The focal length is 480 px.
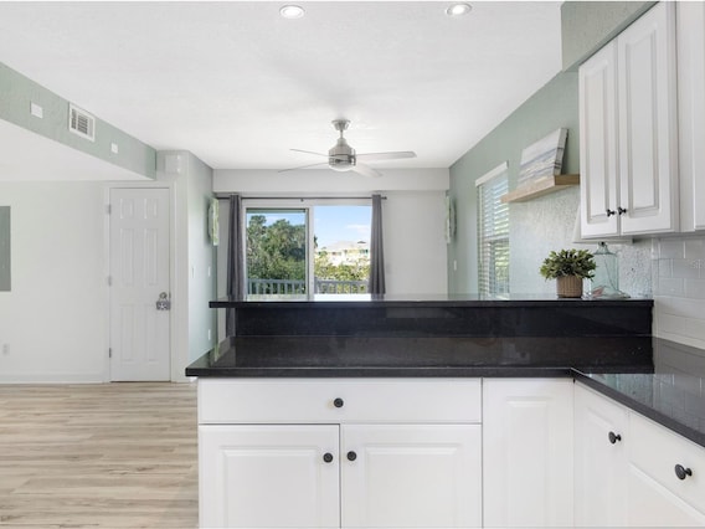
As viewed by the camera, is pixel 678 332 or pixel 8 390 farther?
pixel 8 390

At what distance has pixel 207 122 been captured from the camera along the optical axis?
159 inches

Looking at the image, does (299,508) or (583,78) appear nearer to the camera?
(299,508)

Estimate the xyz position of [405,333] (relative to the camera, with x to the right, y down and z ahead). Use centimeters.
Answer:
(24, 32, 222)

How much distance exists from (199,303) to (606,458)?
4700mm

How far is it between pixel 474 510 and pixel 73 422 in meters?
3.46

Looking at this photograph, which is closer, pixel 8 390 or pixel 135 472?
pixel 135 472

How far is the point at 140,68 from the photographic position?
2.88m

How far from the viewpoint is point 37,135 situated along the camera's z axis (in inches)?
123

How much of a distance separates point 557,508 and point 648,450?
47cm

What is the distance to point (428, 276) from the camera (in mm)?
6488

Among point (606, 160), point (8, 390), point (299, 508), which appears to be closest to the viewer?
point (299, 508)

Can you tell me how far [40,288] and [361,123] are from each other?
3833 millimetres

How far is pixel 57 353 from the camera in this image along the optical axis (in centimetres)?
509

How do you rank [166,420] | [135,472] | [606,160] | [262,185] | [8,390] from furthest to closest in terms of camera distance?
[262,185] > [8,390] > [166,420] > [135,472] > [606,160]

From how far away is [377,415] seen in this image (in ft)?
5.33

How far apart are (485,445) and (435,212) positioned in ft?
16.7

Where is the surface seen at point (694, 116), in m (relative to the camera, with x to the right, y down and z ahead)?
(1.06, -0.46, 1.54)

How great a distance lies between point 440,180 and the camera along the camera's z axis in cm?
631

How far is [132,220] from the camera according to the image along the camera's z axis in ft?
16.7

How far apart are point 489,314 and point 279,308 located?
3.14 ft

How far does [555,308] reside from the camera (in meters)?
2.20

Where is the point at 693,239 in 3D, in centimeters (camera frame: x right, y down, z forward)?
(134, -10, 194)
